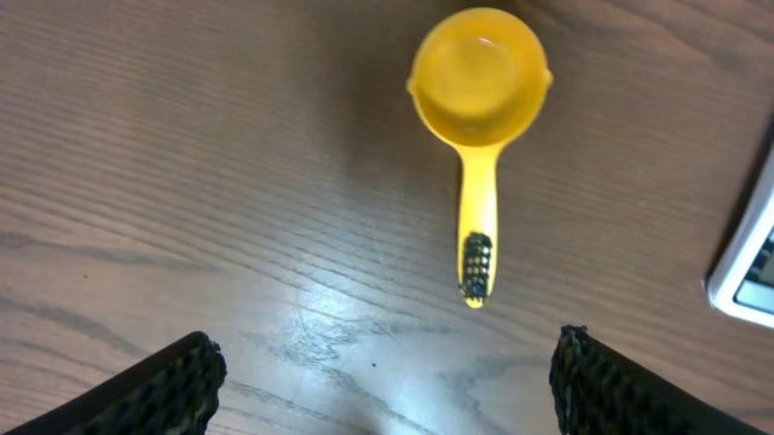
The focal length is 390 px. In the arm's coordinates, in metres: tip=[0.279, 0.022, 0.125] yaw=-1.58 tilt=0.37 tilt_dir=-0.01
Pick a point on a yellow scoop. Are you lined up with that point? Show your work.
Yellow scoop: pixel (479, 82)
Going straight down, the gripper lands at: (387, 256)
Gap right in the image ≈ 0.050 m
Gap up in the image ≈ 0.098 m
Image right, in the arm's axes = (cos(yaw), sin(yaw)) = (cos(-1.58), sin(-1.58)) = (-0.009, -1.000)
Image up, in the arm's axes = (-sin(yaw), cos(yaw)) = (1.000, -0.009)
Move = gap right × image right + gap up × image up = 0.050 × (-0.009, -1.000) + 0.098 × (1.000, -0.009) = (0.098, -0.051) m
New position = tip + move = (0.279, 0.022) + (0.098, -0.051) = (0.377, -0.029) m
Distance to move = √(0.098² + (-0.051)²) = 0.110 m
Lined up (within 0.02 m)? 0.110 ≥ 0.02, so no
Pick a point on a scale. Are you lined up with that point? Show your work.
Scale: pixel (740, 283)
Going straight down, the gripper lands at: (387, 256)
Gap right in the image ≈ 0.195 m
Gap up in the image ≈ -0.009 m
Image right, in the arm's axes = (cos(yaw), sin(yaw)) = (cos(-1.58), sin(-1.58)) = (-0.009, -1.000)
Image up, in the arm's axes = (-sin(yaw), cos(yaw)) = (1.000, -0.009)
Move = gap right × image right + gap up × image up = 0.195 × (-0.009, -1.000) + (-0.009) × (1.000, -0.009) = (-0.011, -0.195) m
New position = tip + move = (0.279, 0.022) + (-0.011, -0.195) = (0.268, -0.173) m
Distance to move = √((-0.011)² + (-0.195)²) = 0.195 m
Lined up (within 0.02 m)? 0.195 ≥ 0.02, so no
